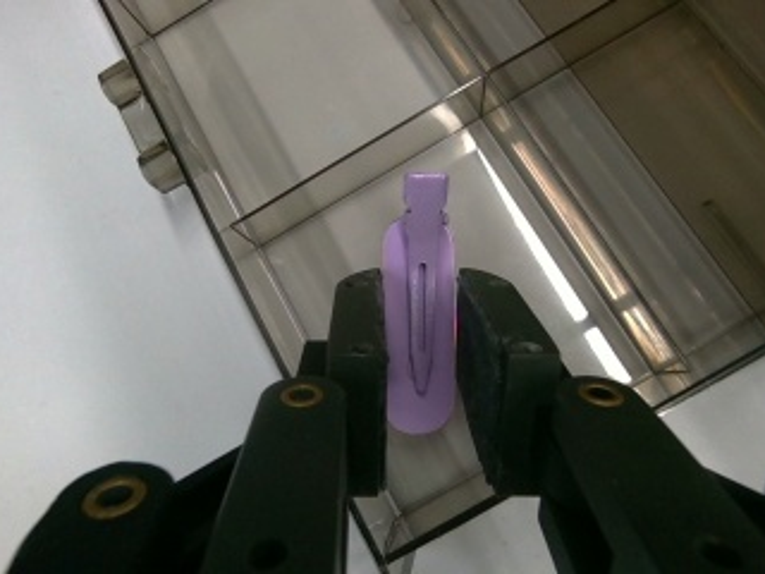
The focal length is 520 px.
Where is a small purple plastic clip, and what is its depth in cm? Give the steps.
Pixel: (419, 283)
Edge pixels: (419, 173), (419, 434)
Apparent size = 434 - 173 = 261 px
Real size ≈ 5.0 cm
Distance from the camera = focal length × real size / apparent size = 520 × 5.0 / 261 = 10.0 cm
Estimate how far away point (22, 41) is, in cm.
15.1
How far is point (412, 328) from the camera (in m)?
0.096
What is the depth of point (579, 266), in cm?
12.0
